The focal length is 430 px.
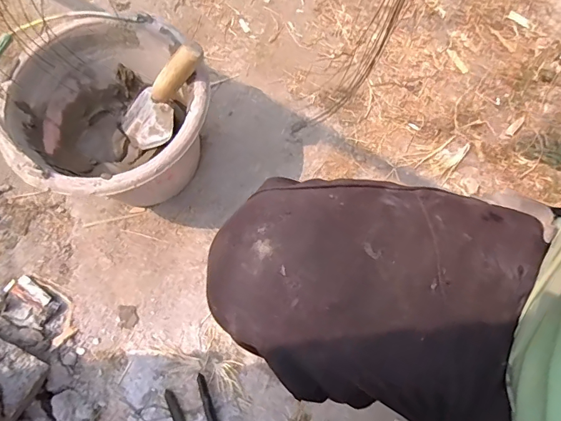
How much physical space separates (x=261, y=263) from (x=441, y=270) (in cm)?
13.8

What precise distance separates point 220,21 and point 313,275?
71.9cm

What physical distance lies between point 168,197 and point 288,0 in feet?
1.598

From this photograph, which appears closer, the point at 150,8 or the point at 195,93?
the point at 195,93

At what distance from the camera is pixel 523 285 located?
0.355m

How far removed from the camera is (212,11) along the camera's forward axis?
2.818 ft

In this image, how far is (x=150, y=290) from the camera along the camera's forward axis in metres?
0.673

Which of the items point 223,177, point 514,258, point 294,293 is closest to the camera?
point 294,293

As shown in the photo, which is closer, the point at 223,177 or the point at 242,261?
the point at 242,261

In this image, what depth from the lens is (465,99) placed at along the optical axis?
838 millimetres

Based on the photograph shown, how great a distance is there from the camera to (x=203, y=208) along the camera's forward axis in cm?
72.2

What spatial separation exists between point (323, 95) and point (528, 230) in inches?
19.94

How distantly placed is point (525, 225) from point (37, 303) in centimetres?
67.3

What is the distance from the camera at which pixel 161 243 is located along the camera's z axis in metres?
0.708

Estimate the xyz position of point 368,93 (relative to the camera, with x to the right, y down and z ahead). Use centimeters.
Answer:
(17.1, -22.6, 82.9)

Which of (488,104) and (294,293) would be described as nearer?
(294,293)

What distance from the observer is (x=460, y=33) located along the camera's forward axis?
0.887 m

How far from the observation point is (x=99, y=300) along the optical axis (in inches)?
26.43

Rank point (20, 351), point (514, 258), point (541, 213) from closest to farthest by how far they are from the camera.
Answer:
point (514, 258), point (541, 213), point (20, 351)

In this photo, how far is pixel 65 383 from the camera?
631 mm

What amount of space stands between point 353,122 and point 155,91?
14.72 inches

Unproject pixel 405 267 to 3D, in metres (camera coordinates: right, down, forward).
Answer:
(0.090, 0.041, 0.309)

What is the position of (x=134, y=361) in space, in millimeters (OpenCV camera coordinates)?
(-223, 229, 652)
